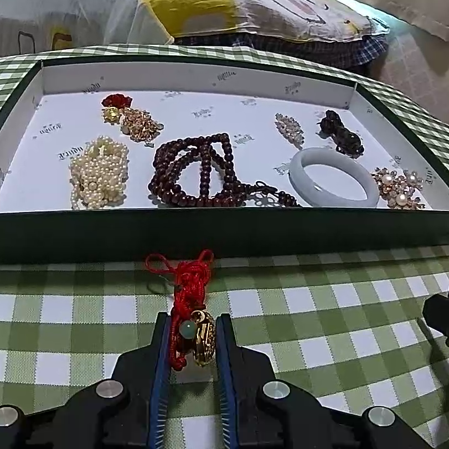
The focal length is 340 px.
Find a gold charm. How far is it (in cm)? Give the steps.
Position in the image: (205, 341)
Endpoints: (202, 310), (207, 365)
Size in the image = sqrt((207 - 202)^2 + (365 - 310)^2) = 55 px
True size: about 1.9 cm
Distance = focal length * true size / size in the image = 340 * 1.9 / 55 = 11.7 cm
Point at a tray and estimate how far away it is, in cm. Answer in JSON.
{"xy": [14, 181], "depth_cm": 19.4}
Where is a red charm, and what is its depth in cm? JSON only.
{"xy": [192, 274], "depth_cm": 13.3}
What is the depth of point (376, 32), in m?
1.18
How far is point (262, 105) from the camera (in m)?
0.31
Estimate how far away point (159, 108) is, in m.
0.28
